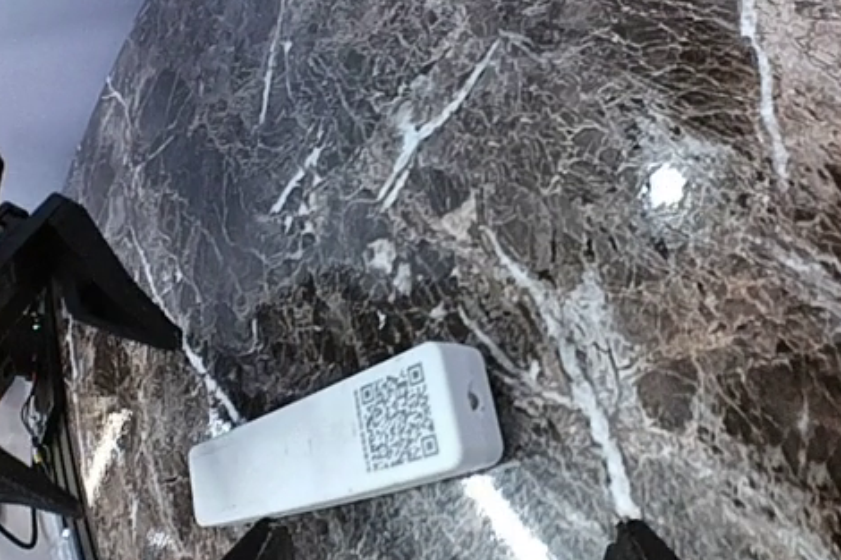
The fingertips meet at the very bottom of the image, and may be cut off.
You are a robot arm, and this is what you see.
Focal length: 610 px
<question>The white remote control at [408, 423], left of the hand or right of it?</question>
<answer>Left.</answer>
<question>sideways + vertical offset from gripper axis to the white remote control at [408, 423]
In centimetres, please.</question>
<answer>Left by 1.2 centimetres / down by 2.5 centimetres.</answer>
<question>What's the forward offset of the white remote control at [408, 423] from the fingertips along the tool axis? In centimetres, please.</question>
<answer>6.1 centimetres.</answer>
